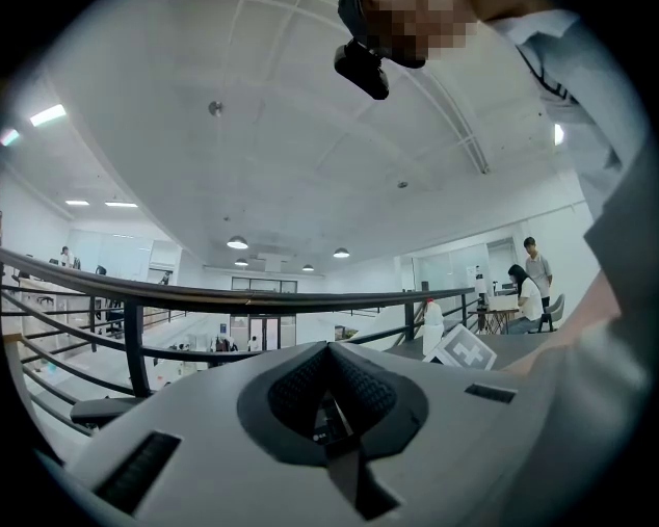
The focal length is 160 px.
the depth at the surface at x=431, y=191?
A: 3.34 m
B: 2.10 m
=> A
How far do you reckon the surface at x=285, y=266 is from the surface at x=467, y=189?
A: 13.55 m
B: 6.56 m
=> B
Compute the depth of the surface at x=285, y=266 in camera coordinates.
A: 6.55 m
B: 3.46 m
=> A
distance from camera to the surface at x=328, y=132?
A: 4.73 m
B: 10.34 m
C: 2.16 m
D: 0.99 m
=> C
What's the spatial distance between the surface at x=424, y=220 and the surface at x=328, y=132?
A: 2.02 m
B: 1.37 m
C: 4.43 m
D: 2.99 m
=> D
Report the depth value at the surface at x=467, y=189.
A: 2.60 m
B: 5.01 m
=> A
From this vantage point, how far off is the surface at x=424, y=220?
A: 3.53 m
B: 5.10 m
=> A
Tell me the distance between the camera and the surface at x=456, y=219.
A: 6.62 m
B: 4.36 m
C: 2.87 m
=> C
